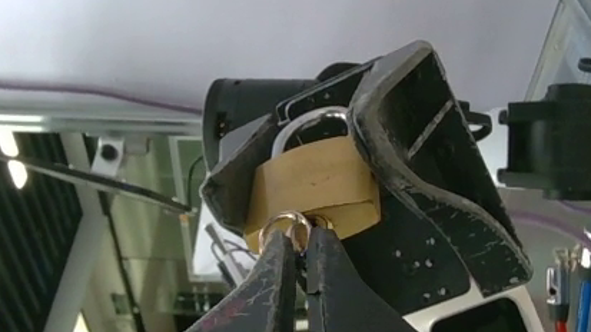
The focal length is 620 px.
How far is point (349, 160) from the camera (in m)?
0.168
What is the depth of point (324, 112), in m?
0.201
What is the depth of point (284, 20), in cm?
77.0
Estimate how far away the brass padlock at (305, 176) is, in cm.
17.5
